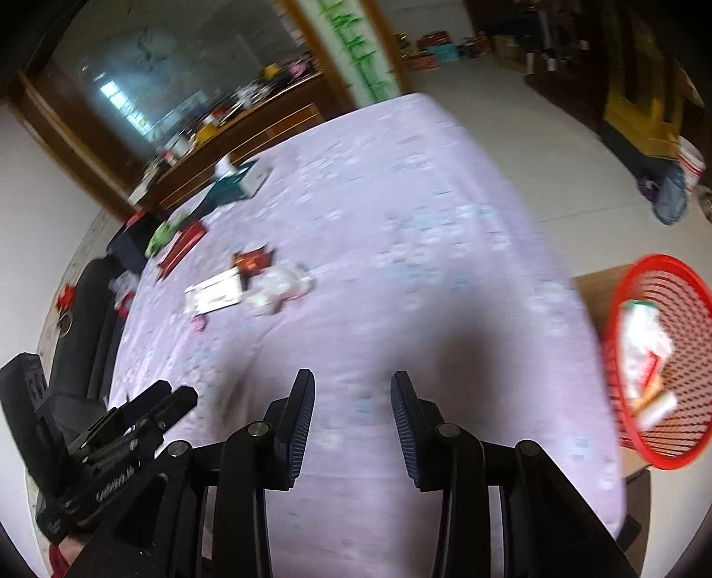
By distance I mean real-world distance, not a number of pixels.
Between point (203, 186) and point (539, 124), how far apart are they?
2257 millimetres

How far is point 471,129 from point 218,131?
167.0cm

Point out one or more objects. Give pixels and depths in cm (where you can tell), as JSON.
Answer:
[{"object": "tissue box", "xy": [243, 176], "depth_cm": 50.0}, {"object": "red mesh basket", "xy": [668, 276]}, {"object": "red packet", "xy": [183, 249], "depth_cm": 54.7}, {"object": "blue jug", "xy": [672, 202]}, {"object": "white bucket", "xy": [690, 162]}]

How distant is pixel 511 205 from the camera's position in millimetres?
265

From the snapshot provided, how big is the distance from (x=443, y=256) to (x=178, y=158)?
1325mm

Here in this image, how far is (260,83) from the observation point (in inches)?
31.11

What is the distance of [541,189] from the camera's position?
1.10 metres

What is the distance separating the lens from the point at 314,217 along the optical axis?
1.315ft

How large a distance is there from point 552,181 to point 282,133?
140.9cm

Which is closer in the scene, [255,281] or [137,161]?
[255,281]

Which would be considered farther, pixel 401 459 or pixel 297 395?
pixel 401 459

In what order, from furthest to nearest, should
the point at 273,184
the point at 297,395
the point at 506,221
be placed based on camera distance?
the point at 273,184 > the point at 506,221 > the point at 297,395

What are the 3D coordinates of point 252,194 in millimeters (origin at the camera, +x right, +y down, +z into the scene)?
(-213, -243, 532)

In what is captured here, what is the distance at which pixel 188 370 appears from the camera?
1.193 ft

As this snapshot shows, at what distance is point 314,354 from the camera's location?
28.5 cm

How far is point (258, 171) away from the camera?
0.53 metres

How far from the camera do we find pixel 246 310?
0.36 meters

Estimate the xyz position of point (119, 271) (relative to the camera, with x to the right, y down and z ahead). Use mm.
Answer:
(-1282, -192, 1098)
